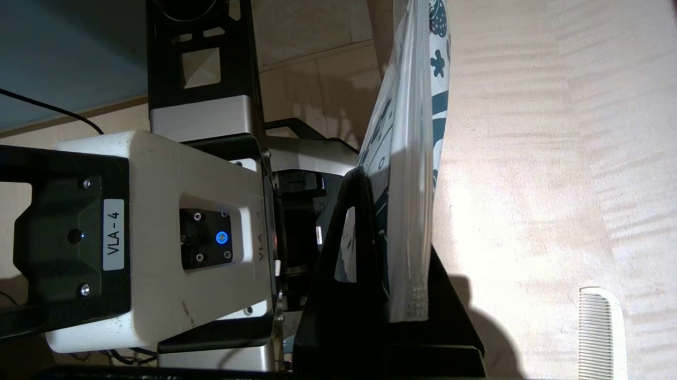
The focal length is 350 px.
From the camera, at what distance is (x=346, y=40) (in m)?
1.12

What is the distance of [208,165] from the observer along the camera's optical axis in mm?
316

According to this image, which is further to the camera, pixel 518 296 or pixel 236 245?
pixel 236 245

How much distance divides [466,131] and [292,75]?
3.215 ft

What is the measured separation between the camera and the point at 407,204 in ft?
0.25

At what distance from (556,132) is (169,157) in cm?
28.6

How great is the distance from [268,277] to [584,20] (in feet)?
1.33

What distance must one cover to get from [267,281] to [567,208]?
32.8cm

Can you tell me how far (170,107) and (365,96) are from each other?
0.71 m

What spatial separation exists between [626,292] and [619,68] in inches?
6.35

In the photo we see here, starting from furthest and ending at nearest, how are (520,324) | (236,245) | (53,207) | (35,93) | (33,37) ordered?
(35,93), (33,37), (236,245), (520,324), (53,207)

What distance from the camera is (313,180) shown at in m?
0.85

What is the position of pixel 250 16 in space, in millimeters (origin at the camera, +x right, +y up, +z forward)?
(-126, 247, 489)

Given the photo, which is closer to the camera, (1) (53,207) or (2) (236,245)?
(1) (53,207)

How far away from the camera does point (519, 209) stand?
9.91 inches

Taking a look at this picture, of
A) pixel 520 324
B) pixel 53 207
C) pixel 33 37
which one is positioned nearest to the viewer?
pixel 53 207

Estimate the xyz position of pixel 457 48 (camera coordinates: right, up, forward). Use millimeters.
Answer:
(95, 114, 275)

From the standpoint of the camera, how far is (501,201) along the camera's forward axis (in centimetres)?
25.5

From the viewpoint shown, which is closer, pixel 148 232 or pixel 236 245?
pixel 148 232

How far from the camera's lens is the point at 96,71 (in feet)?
3.36

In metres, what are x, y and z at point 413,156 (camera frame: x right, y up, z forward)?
(0.016, 0.007, 0.074)

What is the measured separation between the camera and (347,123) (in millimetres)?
1073

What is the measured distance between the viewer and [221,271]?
1.033ft
